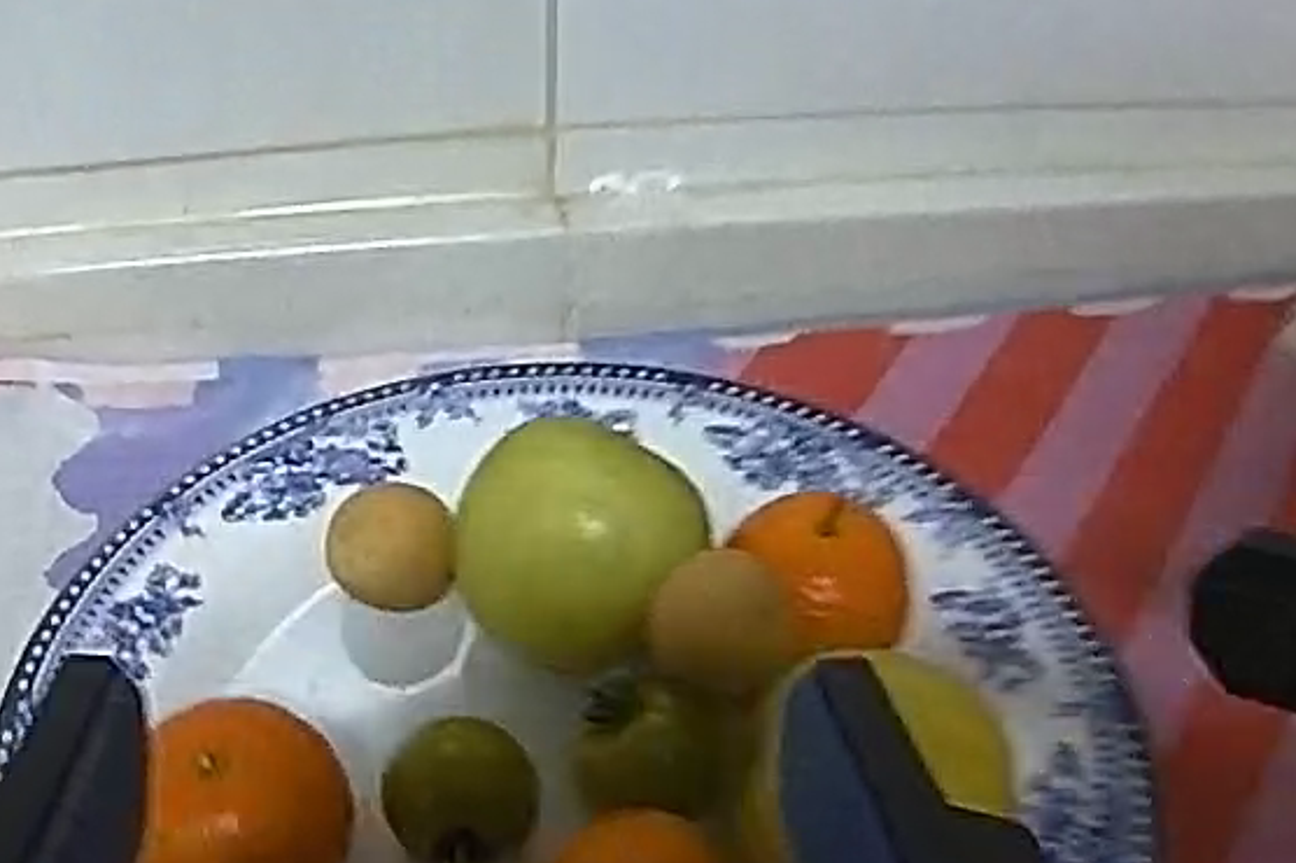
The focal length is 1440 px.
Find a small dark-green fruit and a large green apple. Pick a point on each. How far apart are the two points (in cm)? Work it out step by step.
Small dark-green fruit: at (460, 787), depth ≈ 23.9 cm
Large green apple: at (581, 537), depth ≈ 25.8 cm
Gap across the image ≈ 4.7 cm
Depth gap = 25.8 − 23.9 = 1.9 cm
Total distance = √(gap across the image² + depth gap²) = √(4.7² + 1.9²) = 5.1 cm
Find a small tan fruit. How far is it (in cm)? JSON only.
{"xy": [390, 542], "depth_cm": 28.5}
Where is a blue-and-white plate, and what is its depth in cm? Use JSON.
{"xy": [1066, 700], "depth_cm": 25.7}
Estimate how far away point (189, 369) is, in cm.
34.3
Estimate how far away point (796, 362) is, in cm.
34.6
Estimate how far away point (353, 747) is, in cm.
26.5
